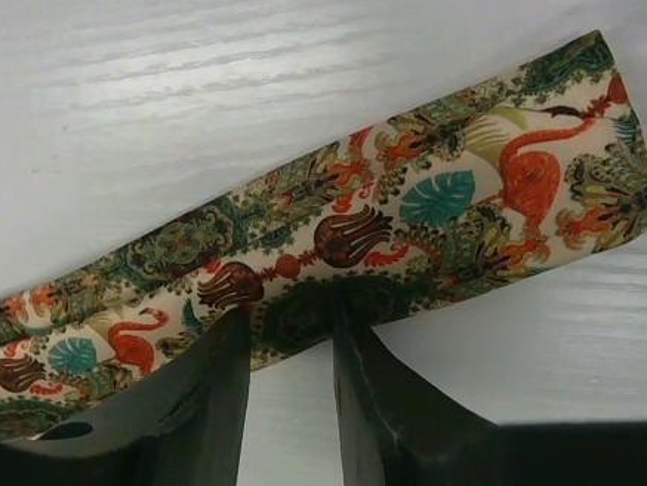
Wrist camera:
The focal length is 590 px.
* **camera-to-pixel (361, 0) distance:** 5.0 inches
* **viewer distance to pixel (407, 21):** 5.0 inches
* **estimated depth of pixel (437, 292):** 5.4 inches
* **pixel (160, 89) depth (from camera):** 5.6 inches
* **closest to lens, pixel (299, 409) or pixel (646, 64):** Pixel (646, 64)
* **Euclidean pixel (299, 409)–pixel (407, 21):** 4.1 inches
